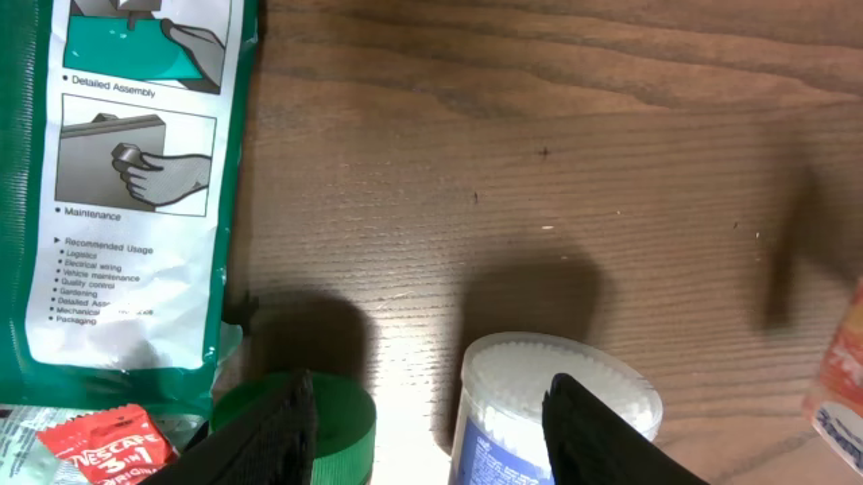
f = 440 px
1. How far in front of the end effector tip, along its axis, is the red sachet at column 112, row 442?
4.1 centimeters
2. Is the gripper pointing at the blue label at column 490, row 464 tightly enough, meaning within 4.2 centimeters? Return a boolean.
False
3. How far must the jaws travel forward to reach the level of the green-lidded jar at column 343, row 399?
6.8 centimeters
4. from the fingertips, is the green packet at column 127, row 69 under 6.4 centimeters away
Return a boolean.
False
5. fingertips to the blue label at column 490, row 464, forward component along the gripper's axis only?
3.8 centimeters
6. State the up/down offset of the green-lidded jar at column 343, row 399 from the gripper's pointing line in the gripper's own frame.
Down 7.1 centimeters
7. Before grasping the red sachet at column 112, row 442, what lateral and vertical alignment move is needed?
Left 11.9 centimeters and down 6.6 centimeters
8. Is the tool tip left of the green-lidded jar at column 343, row 399? Return a boolean.
False
